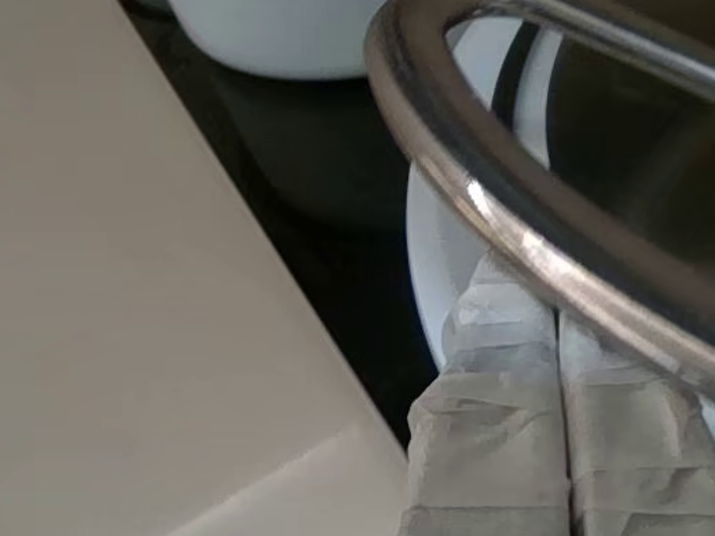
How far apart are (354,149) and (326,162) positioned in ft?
0.053

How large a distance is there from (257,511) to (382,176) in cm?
18.1

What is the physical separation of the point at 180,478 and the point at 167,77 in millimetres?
308

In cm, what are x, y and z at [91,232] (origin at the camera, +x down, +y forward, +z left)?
(-1.7, 47.7, 13.3)

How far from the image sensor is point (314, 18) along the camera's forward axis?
0.468 meters

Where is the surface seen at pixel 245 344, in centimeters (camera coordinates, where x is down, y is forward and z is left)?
(3.2, 37.9, 4.5)

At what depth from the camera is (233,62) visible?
53.1cm

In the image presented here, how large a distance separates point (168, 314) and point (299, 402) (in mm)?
93

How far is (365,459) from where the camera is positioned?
31.6cm

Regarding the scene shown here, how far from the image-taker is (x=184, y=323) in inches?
15.79

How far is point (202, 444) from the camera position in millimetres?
348

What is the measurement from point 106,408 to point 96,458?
0.082ft

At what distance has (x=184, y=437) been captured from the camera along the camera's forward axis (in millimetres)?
354

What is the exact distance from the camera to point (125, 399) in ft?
1.248

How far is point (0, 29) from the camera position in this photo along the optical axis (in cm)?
70.6

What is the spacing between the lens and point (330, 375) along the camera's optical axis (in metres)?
0.350

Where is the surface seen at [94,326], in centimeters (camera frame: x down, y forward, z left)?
(2.7, 42.1, 11.7)
